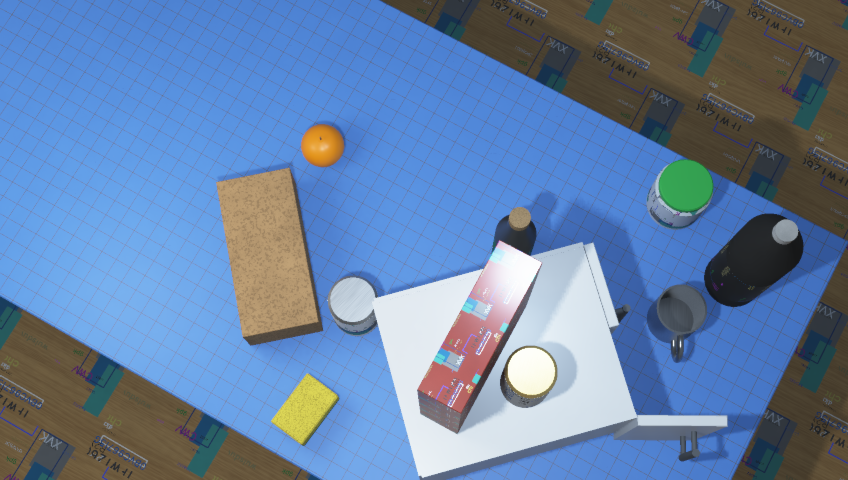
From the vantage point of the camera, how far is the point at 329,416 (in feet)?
6.246

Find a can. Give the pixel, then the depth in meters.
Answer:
[353, 305], 1.832 meters

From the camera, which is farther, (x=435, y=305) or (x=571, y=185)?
(x=571, y=185)

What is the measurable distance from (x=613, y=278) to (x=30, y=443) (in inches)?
50.91

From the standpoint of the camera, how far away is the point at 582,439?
183.1cm

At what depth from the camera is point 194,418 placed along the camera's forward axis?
2556 millimetres

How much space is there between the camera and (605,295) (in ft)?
5.569

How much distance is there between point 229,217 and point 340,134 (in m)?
0.221

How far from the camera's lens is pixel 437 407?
57.56 inches

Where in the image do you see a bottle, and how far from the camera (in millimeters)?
(754, 260), 1703 millimeters

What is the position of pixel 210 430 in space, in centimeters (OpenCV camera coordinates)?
(-43.3, 38.6, 255.0)

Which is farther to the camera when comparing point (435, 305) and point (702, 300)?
point (702, 300)

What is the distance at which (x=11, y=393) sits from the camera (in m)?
2.572

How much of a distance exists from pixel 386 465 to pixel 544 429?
327 mm

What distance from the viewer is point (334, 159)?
195.6 centimetres

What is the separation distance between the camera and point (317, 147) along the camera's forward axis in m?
1.940

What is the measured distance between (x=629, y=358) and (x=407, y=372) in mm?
415

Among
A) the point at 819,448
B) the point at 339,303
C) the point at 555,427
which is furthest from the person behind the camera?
the point at 819,448

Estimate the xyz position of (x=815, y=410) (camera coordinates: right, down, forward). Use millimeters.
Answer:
(792, 345, 2546)
